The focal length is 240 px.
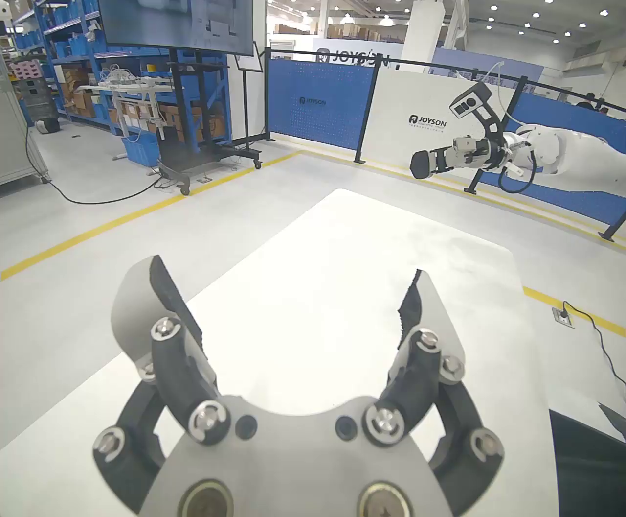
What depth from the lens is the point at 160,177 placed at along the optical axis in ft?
7.353

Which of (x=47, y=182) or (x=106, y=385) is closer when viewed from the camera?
(x=106, y=385)

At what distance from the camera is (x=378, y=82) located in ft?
8.535

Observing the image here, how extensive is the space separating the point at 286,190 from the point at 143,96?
5.140ft

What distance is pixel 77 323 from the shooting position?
1.005 metres

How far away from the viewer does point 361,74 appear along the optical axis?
2.632 meters

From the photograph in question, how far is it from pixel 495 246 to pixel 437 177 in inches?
102.76

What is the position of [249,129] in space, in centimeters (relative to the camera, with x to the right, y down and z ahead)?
(-71.3, -191.9, 331.7)

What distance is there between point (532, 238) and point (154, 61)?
415.7 centimetres

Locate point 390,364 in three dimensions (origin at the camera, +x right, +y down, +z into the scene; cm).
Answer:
(14.2, 15.7, 36.1)

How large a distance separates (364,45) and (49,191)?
442.7cm

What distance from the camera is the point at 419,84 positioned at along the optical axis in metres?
2.419

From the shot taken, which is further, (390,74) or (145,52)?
(390,74)

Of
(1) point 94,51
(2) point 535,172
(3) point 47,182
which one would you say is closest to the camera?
(2) point 535,172

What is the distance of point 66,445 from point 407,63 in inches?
141.21

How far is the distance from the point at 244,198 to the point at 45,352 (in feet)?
5.310

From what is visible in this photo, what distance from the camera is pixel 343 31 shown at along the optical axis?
3701 mm

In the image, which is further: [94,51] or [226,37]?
[94,51]

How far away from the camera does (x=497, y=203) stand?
2564 mm

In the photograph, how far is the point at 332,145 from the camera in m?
3.288

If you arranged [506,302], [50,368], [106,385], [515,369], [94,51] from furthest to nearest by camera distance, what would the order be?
[94,51] → [50,368] → [506,302] → [515,369] → [106,385]

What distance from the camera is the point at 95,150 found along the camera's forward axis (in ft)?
9.092

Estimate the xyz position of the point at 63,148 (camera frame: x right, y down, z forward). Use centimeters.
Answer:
(-303.6, -148.3, 277.5)
